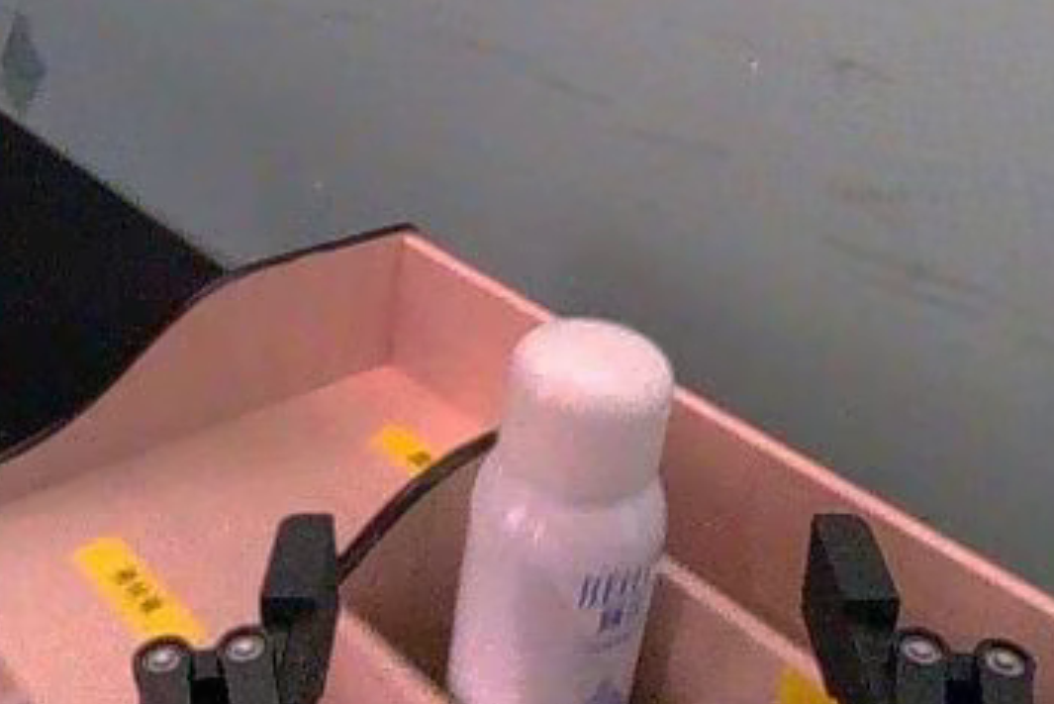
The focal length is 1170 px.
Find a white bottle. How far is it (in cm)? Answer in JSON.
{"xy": [562, 553], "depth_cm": 24.7}
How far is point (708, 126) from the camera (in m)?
0.44
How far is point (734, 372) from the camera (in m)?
0.46
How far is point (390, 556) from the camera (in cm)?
30.5
